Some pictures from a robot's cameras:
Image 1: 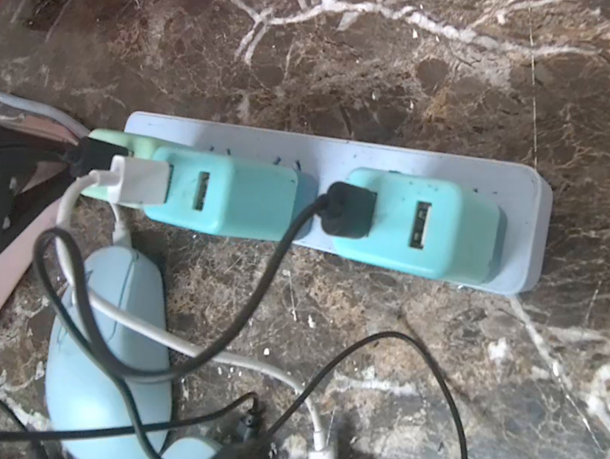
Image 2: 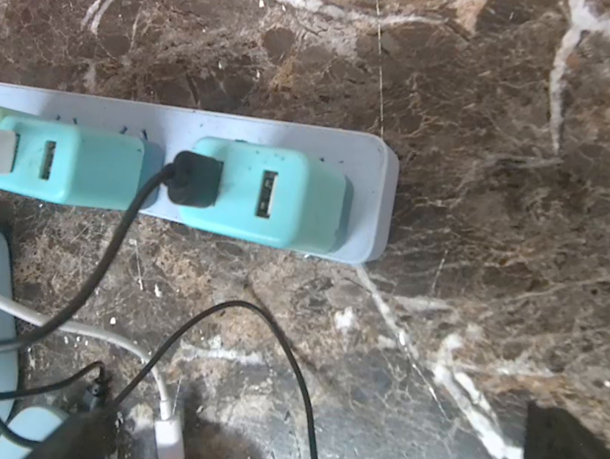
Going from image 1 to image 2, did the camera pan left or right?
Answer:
right
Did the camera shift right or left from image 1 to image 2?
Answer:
right
